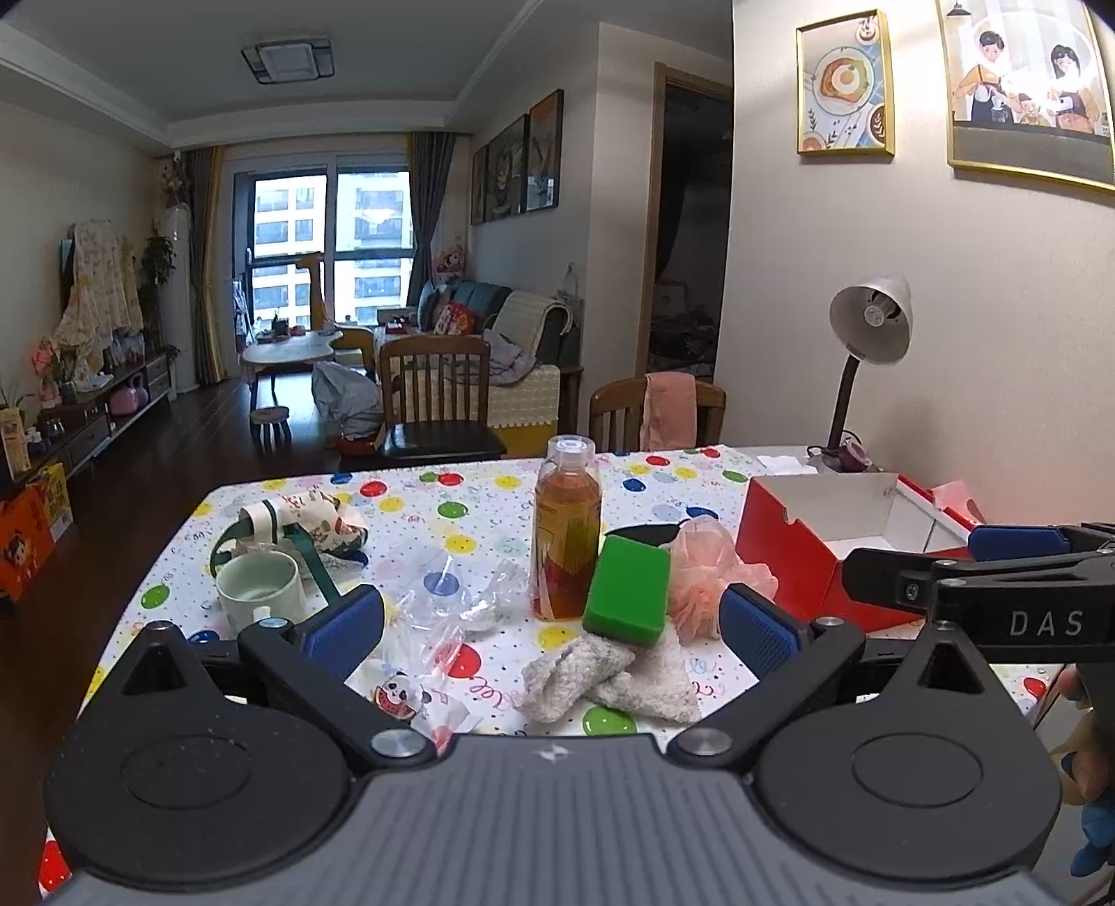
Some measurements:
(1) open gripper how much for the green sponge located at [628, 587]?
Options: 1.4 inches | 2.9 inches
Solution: 2.9 inches
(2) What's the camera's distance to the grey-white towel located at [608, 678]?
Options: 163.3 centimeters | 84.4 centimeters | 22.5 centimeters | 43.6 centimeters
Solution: 43.6 centimeters
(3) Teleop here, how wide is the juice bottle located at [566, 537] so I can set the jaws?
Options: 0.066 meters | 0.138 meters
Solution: 0.066 meters
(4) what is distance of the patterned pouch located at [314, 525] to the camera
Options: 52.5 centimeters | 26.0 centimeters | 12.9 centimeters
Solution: 52.5 centimeters
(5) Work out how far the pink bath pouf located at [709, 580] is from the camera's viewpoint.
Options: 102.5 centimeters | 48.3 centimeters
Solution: 48.3 centimeters
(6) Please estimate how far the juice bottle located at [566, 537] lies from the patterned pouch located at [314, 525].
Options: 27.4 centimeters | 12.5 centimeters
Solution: 27.4 centimeters
